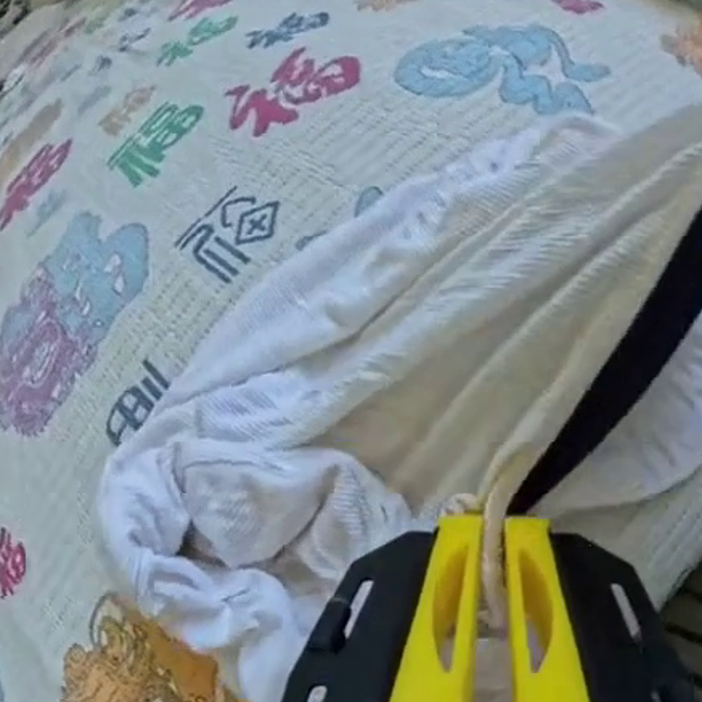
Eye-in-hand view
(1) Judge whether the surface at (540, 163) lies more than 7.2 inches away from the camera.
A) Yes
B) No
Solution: A
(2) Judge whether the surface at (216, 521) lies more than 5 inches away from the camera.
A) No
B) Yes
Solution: B
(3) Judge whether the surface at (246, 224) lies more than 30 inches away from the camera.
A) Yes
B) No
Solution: B
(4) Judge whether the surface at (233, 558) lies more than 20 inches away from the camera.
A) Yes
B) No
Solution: B
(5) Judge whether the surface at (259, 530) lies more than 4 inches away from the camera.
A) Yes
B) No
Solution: A
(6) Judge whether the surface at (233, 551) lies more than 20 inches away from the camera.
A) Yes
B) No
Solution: B
